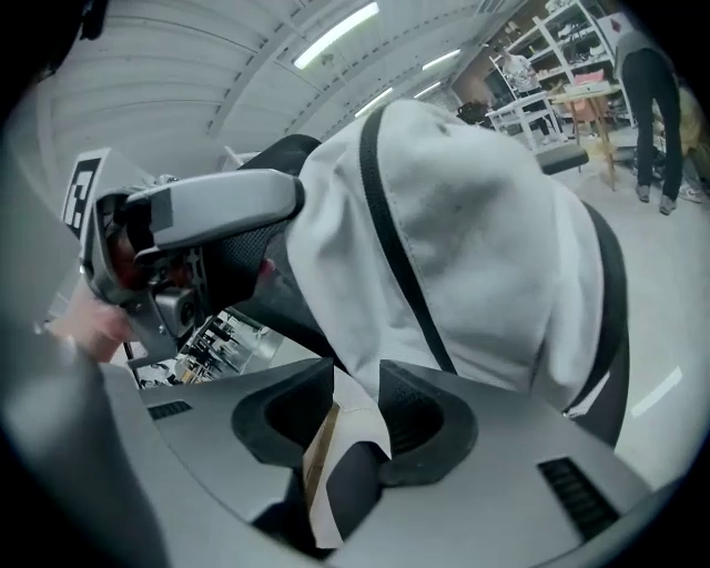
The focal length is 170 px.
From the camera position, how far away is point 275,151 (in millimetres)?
332

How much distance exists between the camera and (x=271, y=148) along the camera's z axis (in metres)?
0.333

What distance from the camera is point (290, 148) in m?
0.331

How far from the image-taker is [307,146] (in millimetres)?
330

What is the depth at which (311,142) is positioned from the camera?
32.5 centimetres

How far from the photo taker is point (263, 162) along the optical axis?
33.3cm

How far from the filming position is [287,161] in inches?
13.25

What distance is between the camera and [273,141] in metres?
2.605
